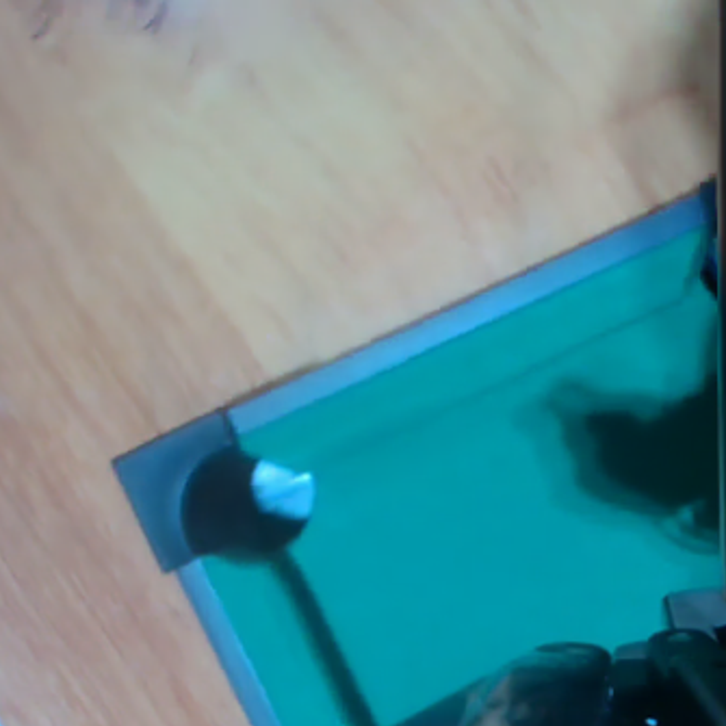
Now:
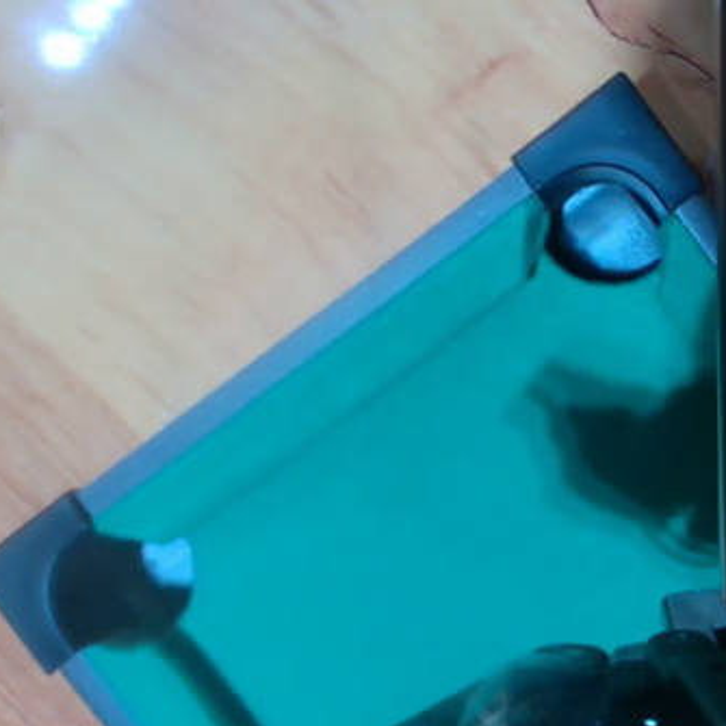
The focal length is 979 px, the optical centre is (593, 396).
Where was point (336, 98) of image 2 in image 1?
[515, 91]
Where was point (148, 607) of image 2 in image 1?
[265, 530]
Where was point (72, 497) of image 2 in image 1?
[223, 414]
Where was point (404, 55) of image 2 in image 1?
[586, 65]
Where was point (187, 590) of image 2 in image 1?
[301, 521]
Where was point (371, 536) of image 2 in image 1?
[484, 504]
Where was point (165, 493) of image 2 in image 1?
[311, 427]
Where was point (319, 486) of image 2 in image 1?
[446, 449]
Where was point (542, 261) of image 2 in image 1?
[696, 283]
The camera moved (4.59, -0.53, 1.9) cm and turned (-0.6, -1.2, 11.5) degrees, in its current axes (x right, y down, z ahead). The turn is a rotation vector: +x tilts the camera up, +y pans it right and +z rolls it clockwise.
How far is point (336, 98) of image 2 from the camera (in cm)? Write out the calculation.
In image 1: (515, 91)
Lens distortion: small
With the camera's turn undone = (515, 91) rotated by (0.6, 1.2, -11.5) degrees = (475, 100)
Parallax in x = 475 - 336 = 139 px
Pixels from centre = 475 - 593 = -118 px
Depth = (focal length * move right - pixels from centre * move ahead) / parallax = (979 * 4.59 - (-118) * 1.9) / 139 = (4493.61 - (-224.2)) / 139 = 4717.81 / 139 = 33.9 cm
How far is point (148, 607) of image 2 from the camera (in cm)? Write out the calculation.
In image 1: (265, 530)
Lens distortion: small
With the camera's turn undone = (265, 530) rotated by (0.6, 1.2, -11.5) degrees = (320, 579)
Parallax in x = 320 - 148 = 172 px
Pixels from centre = 320 - 593 = -273 px
Depth = (focal length * move right - pixels from centre * move ahead) / parallax = (979 * 4.59 - (-273) * 1.9) / 172 = (4493.61 - (-518.7)) / 172 = 5012.31 / 172 = 29.1 cm
